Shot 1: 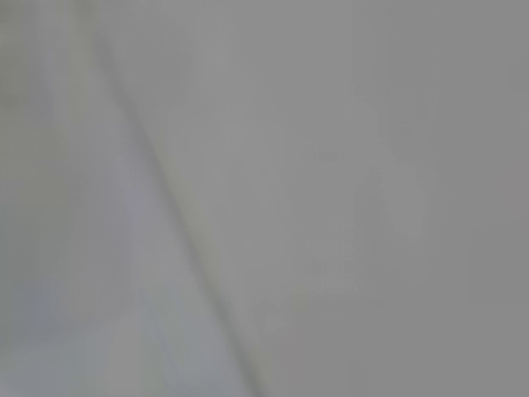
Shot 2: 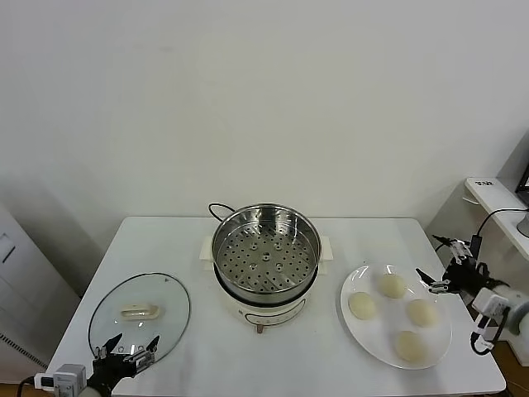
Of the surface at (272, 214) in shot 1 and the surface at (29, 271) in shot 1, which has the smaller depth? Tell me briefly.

Should be the surface at (29, 271) in shot 1.

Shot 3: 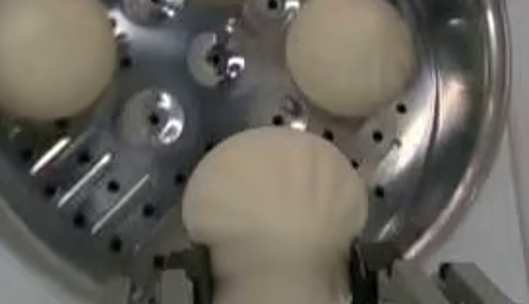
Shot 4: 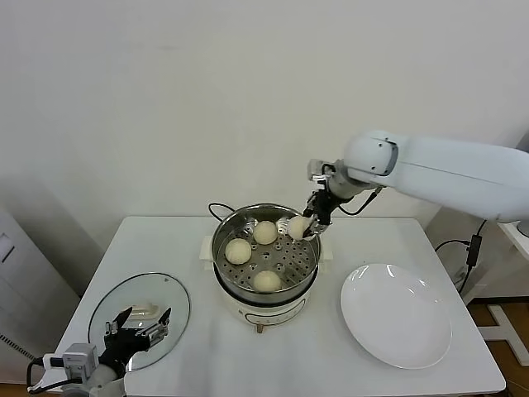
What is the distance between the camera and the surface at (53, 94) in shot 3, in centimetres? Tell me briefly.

Approximately 32.1 centimetres.

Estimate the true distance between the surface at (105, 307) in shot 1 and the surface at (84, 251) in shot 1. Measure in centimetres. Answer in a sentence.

I get 4.3 centimetres.

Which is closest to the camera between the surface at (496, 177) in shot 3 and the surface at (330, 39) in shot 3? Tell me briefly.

Going with the surface at (330, 39) in shot 3.

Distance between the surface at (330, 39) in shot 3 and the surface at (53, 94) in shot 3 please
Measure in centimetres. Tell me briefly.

Approximately 15.3 centimetres.

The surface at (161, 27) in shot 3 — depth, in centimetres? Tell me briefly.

Roughly 37.1 centimetres.

